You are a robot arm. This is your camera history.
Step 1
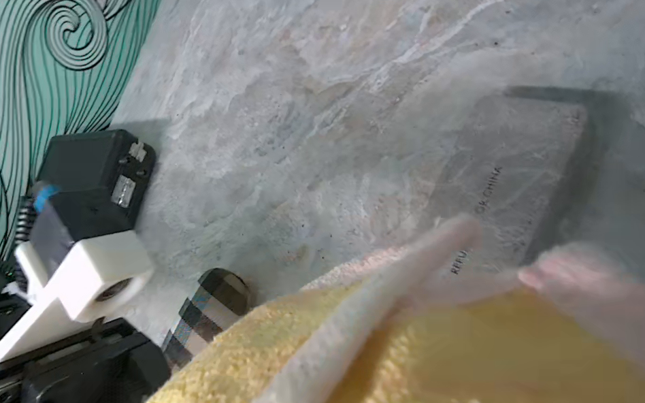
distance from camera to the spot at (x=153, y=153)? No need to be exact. 590 millimeters
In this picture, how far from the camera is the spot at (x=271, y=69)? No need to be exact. 530 millimeters
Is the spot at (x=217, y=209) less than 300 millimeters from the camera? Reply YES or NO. NO
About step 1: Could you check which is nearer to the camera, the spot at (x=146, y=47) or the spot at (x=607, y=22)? the spot at (x=607, y=22)
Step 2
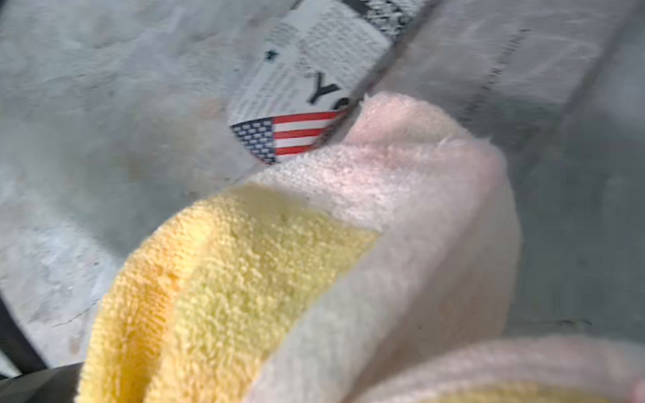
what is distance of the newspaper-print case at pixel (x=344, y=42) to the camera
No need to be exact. 274 millimeters
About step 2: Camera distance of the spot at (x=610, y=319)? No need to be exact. 237 millimeters
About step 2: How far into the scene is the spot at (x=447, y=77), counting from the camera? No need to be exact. 252 millimeters
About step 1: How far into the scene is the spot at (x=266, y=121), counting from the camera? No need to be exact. 502 millimeters
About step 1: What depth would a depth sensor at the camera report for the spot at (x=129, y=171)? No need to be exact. 558 millimeters
